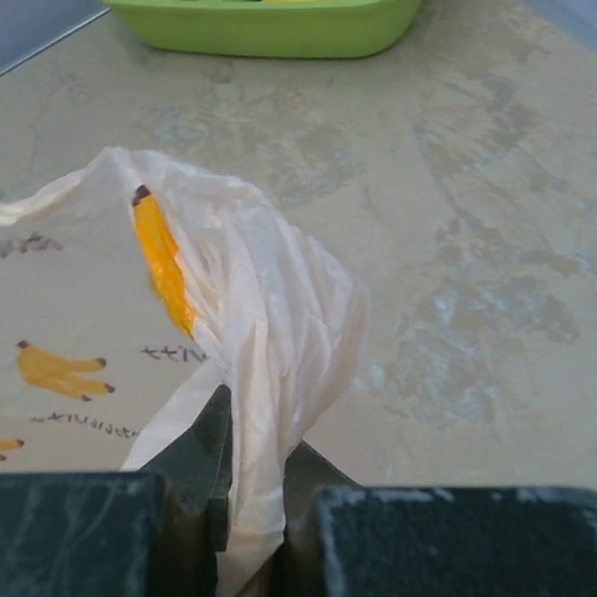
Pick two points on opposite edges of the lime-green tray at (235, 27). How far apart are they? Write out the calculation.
Real size: about 27.7 cm
Edges: (131, 29), (406, 29)
Apparent size = 406 - 131 = 275 px
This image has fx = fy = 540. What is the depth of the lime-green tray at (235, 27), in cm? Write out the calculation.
Depth = focal length * real size / apparent size = 540 * 27.7 / 275 = 54.4 cm
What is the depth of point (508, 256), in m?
0.41
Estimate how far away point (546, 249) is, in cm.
40.0
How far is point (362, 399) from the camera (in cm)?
38.8
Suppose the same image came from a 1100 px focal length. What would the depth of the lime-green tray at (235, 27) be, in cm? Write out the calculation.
Depth = focal length * real size / apparent size = 1100 * 27.7 / 275 = 110.8 cm
